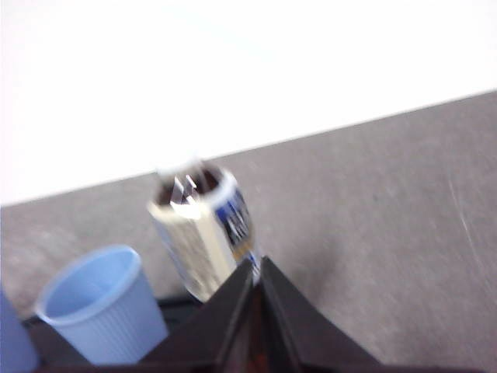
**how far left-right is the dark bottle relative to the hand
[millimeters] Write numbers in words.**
Left by thirty-one millimetres.

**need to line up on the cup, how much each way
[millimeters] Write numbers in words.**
Left by one hundred thirteen millimetres / down by one hundred five millimetres.

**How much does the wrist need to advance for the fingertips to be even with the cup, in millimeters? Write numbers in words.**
One hundred four millimetres.

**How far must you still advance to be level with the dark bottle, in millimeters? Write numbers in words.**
Eighty millimetres.

